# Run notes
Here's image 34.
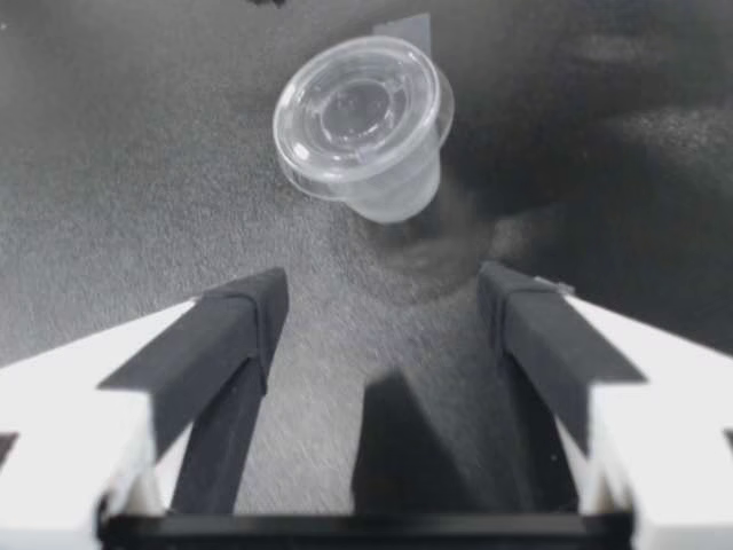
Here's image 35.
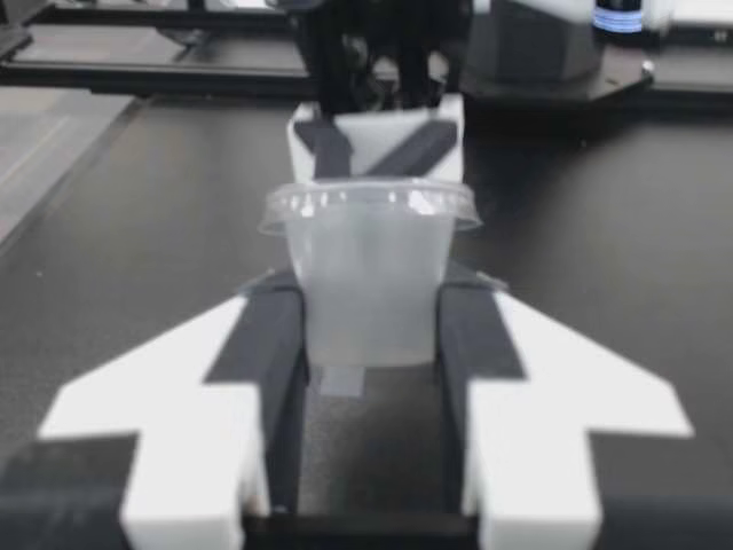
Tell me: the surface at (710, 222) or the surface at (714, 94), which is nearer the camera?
The surface at (710, 222), it seems.
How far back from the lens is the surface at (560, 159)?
The depth is 20.6 in.
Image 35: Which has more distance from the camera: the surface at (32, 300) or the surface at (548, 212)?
The surface at (548, 212) is deeper.
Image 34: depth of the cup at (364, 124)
Around 5.8 in.
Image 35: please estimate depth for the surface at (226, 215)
Roughly 17.9 in from the viewpoint.
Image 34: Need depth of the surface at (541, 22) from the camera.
It's roughly 8.1 in from the lens.
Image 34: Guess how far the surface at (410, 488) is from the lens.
6.1 in from the camera.
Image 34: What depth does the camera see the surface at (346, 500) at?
I'd estimate 6.3 in.
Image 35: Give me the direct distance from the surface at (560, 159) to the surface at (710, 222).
They're about 4.6 in apart.
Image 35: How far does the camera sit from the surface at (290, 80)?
Roughly 24.2 in from the viewpoint.
